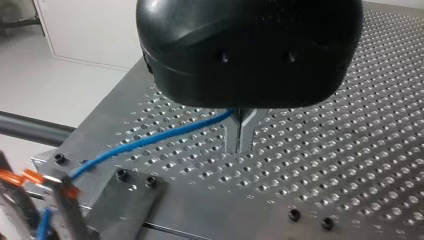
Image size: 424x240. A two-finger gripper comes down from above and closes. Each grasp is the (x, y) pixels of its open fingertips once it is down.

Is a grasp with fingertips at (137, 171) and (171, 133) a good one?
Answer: Yes

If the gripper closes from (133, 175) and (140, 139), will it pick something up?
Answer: Yes

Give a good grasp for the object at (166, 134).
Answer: [[142, 165], [143, 147]]

